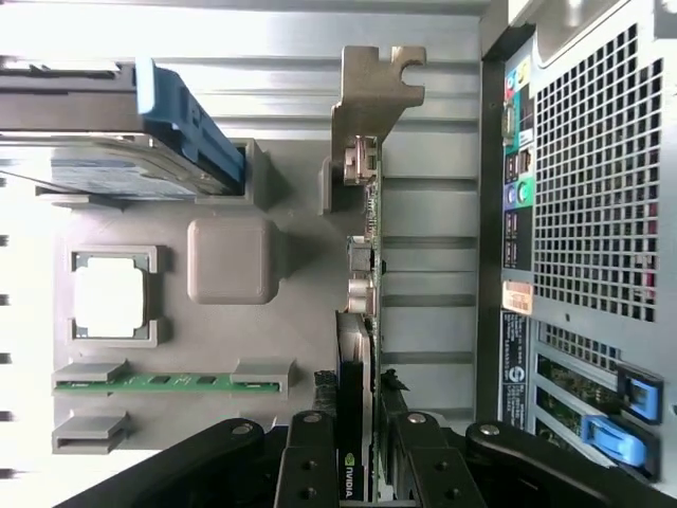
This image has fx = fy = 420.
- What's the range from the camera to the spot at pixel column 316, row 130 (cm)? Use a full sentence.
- The depth of the spot at pixel column 316, row 130 is 28.3 cm.
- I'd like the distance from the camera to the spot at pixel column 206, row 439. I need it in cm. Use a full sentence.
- The estimated depth of the spot at pixel column 206, row 439 from the camera is 9.4 cm.
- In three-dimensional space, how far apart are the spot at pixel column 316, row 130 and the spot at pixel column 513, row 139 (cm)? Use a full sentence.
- The spot at pixel column 316, row 130 and the spot at pixel column 513, row 139 sit about 12.6 cm from each other.
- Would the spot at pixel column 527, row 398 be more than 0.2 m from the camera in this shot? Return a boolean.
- true
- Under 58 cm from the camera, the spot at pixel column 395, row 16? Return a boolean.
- true
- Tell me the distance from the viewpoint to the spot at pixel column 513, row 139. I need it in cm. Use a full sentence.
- The spot at pixel column 513, row 139 has a depth from the camera of 25.3 cm.
